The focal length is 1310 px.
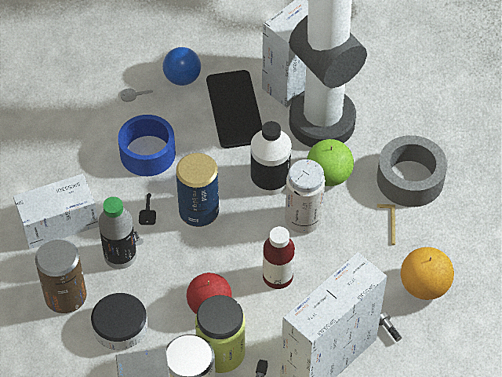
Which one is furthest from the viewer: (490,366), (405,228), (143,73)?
(143,73)

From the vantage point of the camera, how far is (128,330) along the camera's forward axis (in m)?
1.995

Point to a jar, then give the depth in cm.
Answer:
(304, 196), 204.3 cm

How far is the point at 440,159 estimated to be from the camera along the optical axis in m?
2.163

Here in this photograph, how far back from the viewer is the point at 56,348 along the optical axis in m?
2.017

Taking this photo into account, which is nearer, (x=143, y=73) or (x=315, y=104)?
(x=315, y=104)

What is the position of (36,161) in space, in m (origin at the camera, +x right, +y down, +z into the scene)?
(-0.362, -0.046, 2.217)

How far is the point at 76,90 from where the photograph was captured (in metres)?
2.304

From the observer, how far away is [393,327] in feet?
6.630

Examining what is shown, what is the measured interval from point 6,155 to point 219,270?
427mm

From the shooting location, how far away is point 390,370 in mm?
1997

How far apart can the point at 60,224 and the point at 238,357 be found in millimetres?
369

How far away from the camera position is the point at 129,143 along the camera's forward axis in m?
2.237

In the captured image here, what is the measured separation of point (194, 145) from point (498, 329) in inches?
23.49

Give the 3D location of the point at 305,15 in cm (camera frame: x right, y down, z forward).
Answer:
(9.0, -28.7, 217.7)

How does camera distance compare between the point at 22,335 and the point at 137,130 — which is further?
the point at 137,130

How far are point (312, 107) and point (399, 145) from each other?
0.157 m

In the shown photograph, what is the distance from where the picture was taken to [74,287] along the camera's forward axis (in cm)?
199.8

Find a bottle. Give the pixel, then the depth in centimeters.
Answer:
[117,234], 201.4 centimeters
